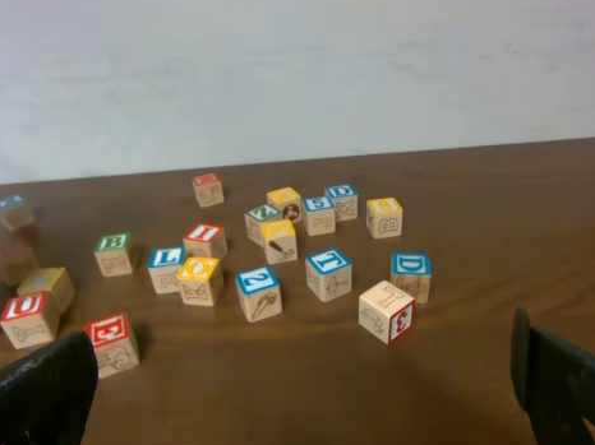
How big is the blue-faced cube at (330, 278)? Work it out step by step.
Physical span ≈ 3.9 cm
Edges: (321, 253), (337, 296)
Span in the image = sqrt((337 - 321)^2 + (296 - 253)^2) = 46 px
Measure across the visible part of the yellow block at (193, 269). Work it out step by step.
Physical span ≈ 2.9 cm
Edges: (181, 269), (215, 269)
Span in the image = 215 - 181 = 34 px
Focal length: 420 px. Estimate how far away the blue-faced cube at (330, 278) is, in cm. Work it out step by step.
Distance = focal length * physical span / span in the image = 420 * 3.9 / 46 = 35.6 cm
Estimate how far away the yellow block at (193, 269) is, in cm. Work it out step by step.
Distance = focal length * physical span / span in the image = 420 * 2.9 / 34 = 35.8 cm
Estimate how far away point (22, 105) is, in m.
0.559
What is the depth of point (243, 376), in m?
0.293
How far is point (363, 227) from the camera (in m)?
0.449
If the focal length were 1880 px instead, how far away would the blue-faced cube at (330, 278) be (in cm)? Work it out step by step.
Distance = focal length * physical span / span in the image = 1880 * 3.9 / 46 = 159.4 cm
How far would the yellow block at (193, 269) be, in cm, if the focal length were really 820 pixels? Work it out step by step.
Distance = focal length * physical span / span in the image = 820 * 2.9 / 34 = 69.9 cm
